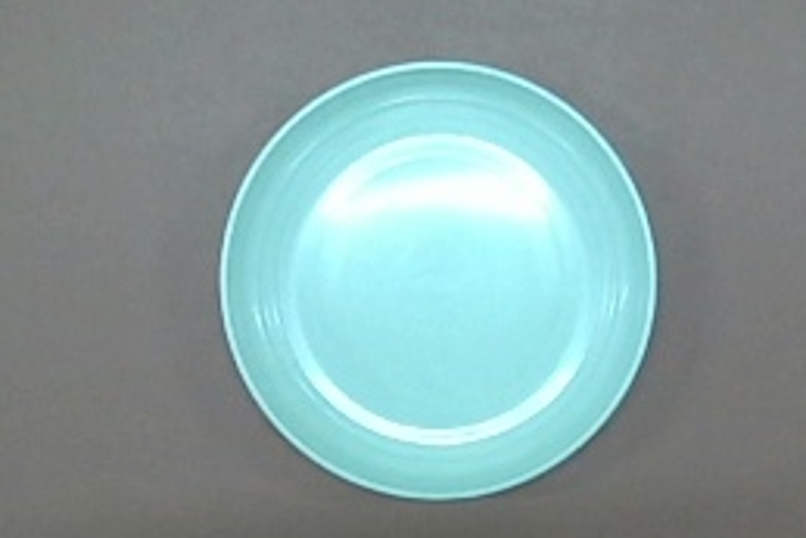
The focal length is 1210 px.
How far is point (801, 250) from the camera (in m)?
0.571
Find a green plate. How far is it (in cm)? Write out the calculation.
Position in the image: (440, 281)
Opposite edges: (219, 281), (655, 281)
Apparent size = 655 - 219 = 436 px
True size: about 19.8 cm
Distance from the camera = focal length * true size / apparent size = 1210 * 19.8 / 436 = 54.9 cm
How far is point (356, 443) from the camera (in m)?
0.567
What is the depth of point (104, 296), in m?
0.572
